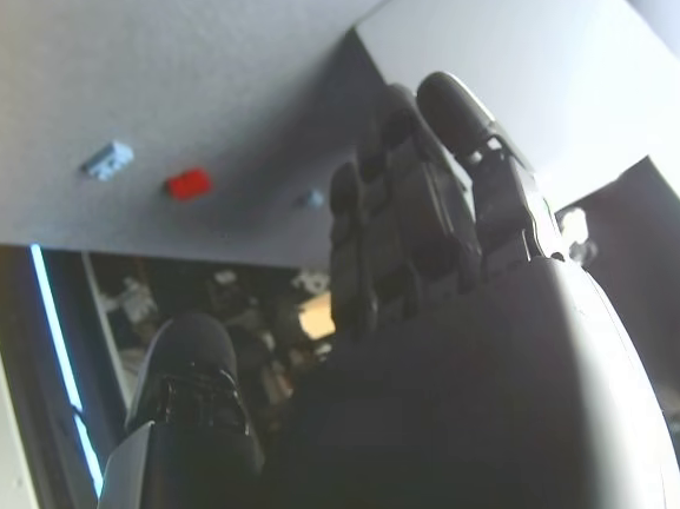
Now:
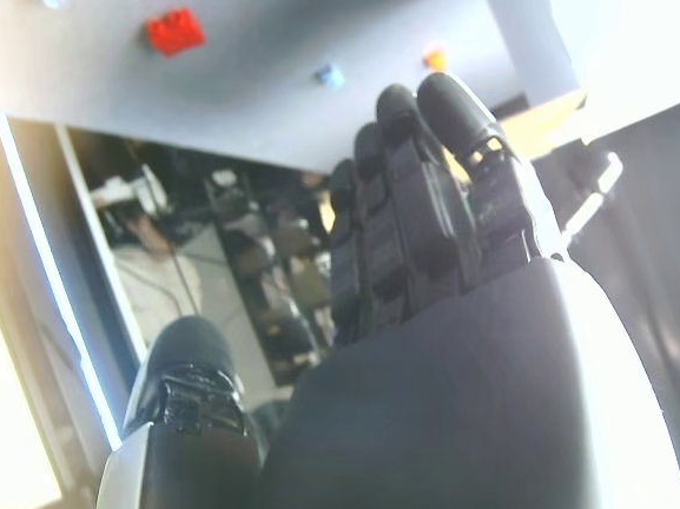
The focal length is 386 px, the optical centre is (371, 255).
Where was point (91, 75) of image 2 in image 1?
[123, 216]
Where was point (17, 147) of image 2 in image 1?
[46, 265]
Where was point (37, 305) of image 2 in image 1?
[51, 406]
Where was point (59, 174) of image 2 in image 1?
[79, 286]
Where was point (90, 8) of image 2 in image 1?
[129, 176]
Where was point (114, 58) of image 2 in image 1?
[142, 204]
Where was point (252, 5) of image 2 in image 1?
[247, 163]
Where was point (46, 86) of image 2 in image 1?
[87, 226]
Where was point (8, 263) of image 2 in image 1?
[30, 367]
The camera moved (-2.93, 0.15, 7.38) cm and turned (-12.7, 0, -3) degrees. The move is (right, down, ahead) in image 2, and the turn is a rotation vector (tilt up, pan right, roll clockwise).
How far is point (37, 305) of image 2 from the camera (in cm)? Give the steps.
In image 1: (51, 406)
Lens distortion: small
Corrected for the turn = (51, 406) rotated by (12.7, 0, 3) degrees = (63, 298)
Disparity in x = 63 - 37 = 26 px
Pixels from centre = 63 - 371 = -308 px
Depth = (focal length * move right - pixels from centre * move ahead) / disparity = (386 * (-2.93) - (-308) * 7.38) / 26 = (-1130.98 - (-2273.04)) / 26 = 1142.06 / 26 = 43.9 cm
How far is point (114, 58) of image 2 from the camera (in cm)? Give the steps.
In image 1: (142, 204)
Lens distortion: small
Corrected for the turn = (142, 204) rotated by (12.7, 0, 3) degrees = (134, 100)
Disparity in y = 100 - 58 = 42 px
Pixels from centre = 100 - 255 = -155 px
Depth = (focal length * move down - pixels from centre * move ahead) / disparity = (386 * 0.15 - (-155) * 7.38) / 42 = (57.9 - (-1143.9)) / 42 = 1201.8 / 42 = 28.6 cm
